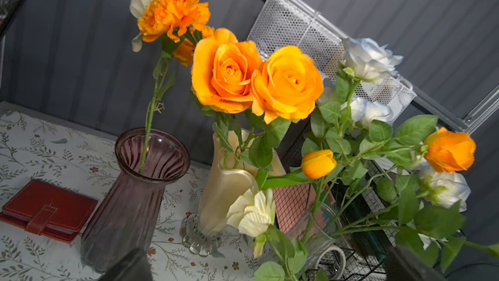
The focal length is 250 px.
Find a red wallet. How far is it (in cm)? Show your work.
Location: (45, 209)
Edges: (38, 234), (54, 186)
Size in the image = sqrt((54 - 38)^2 + (234 - 186)^2) = 51 px
Physical size ≈ 7.6 cm
Depth = focal length * physical size / size in the image = 250 * 7.6 / 51 = 37.3 cm
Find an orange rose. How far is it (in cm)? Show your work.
Location: (286, 82)
Edges: (262, 114), (312, 61)
Size in the image = sqrt((312 - 262)^2 + (114 - 61)^2) = 73 px
Physical size ≈ 6.8 cm
Depth = focal length * physical size / size in the image = 250 * 6.8 / 73 = 23.3 cm
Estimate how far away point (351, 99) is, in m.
0.409
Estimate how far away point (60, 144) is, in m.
0.504
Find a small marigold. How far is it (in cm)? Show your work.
Location: (175, 9)
Edges: (138, 26), (199, 2)
Size in the image = sqrt((199 - 138)^2 + (26 - 2)^2) = 66 px
Physical size ≈ 6.3 cm
Depth = focal length * physical size / size in the image = 250 * 6.3 / 66 = 23.9 cm
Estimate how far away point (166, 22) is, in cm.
22.3
